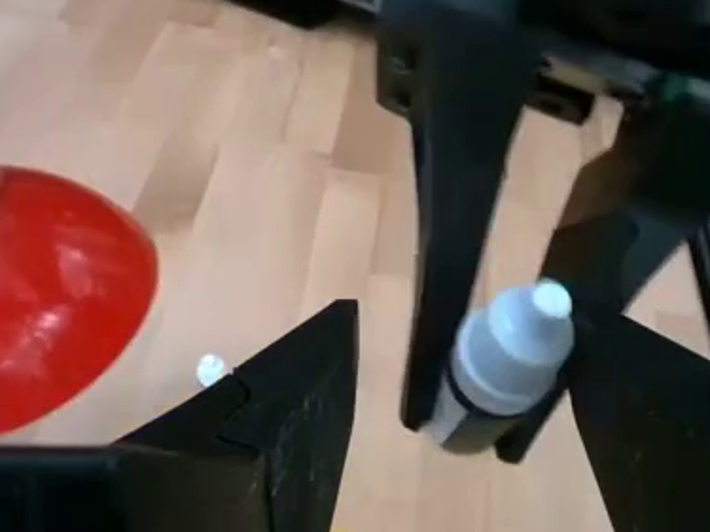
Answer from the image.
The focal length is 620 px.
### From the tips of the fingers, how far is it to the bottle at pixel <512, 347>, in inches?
Around 0.5 in

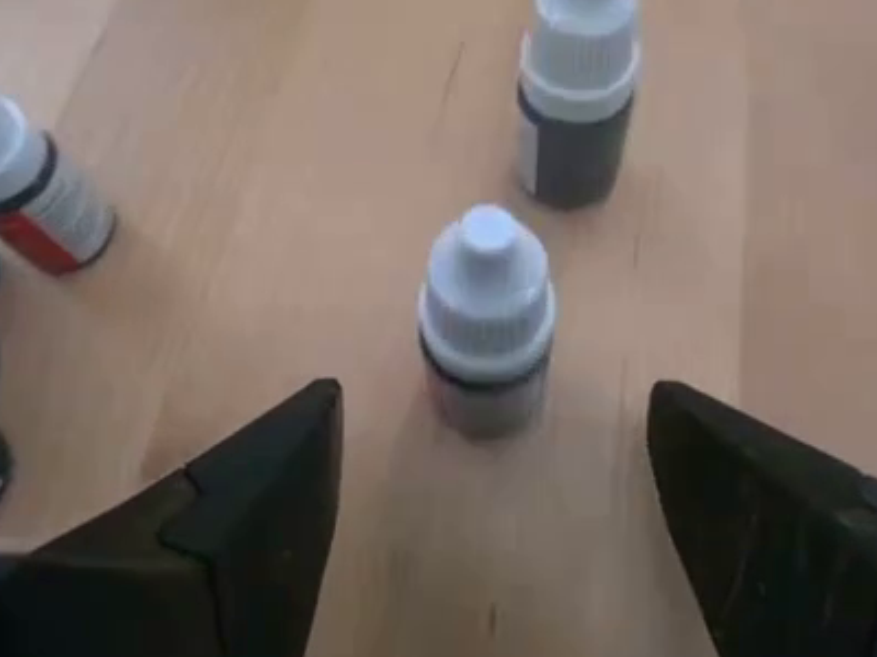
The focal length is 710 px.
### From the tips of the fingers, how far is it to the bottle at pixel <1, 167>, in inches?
Around 3.3 in

